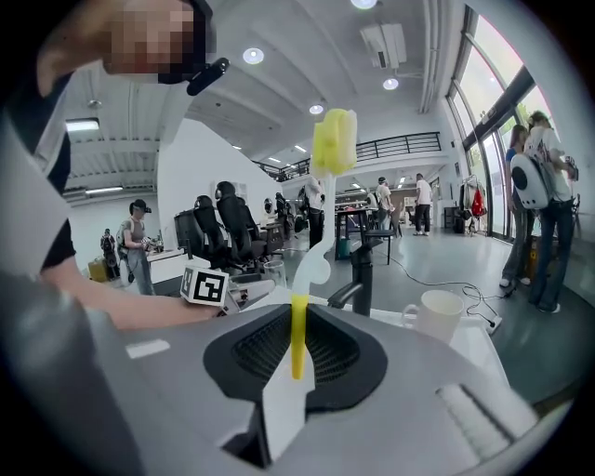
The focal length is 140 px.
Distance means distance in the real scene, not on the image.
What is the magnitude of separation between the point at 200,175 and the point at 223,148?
115.3 cm

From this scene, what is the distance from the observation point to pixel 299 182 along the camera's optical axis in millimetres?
6705

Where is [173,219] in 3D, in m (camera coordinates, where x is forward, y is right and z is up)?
(1.883, -2.149, 0.271)

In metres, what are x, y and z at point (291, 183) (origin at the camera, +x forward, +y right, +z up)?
(6.928, -0.454, 2.687)

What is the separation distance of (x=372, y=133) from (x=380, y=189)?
3660mm

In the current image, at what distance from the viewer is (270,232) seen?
1412 mm

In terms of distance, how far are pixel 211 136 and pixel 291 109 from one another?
4.451 m

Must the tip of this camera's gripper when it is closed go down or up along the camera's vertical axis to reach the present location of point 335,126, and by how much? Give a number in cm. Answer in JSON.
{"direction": "up", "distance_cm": 16.1}

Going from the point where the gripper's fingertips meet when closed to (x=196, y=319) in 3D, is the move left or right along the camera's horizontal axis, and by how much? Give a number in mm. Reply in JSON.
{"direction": "left", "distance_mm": 178}

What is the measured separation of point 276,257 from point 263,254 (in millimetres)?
1154

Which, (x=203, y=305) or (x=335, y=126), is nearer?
(x=335, y=126)

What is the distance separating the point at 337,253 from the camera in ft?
6.775

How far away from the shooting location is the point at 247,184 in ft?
12.921

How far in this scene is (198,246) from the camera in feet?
5.992

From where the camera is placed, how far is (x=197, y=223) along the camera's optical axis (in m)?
1.795

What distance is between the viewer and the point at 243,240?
127.9cm

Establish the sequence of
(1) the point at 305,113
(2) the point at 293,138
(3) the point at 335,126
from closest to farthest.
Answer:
(3) the point at 335,126 → (1) the point at 305,113 → (2) the point at 293,138

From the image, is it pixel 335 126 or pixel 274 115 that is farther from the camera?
pixel 274 115

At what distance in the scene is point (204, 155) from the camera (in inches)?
109.01

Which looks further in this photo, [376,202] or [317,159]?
[376,202]

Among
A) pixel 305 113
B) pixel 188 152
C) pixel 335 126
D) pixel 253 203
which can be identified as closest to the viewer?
pixel 335 126

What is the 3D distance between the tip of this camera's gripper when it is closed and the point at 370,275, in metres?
0.202

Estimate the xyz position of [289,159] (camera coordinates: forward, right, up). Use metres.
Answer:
(7.845, -0.648, 4.630)

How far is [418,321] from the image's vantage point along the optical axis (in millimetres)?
188

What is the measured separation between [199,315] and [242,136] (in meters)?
8.772

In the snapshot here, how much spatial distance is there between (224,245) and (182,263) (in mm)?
726

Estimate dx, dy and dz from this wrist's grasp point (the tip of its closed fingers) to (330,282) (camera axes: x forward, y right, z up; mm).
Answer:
(1393, 344, -465)
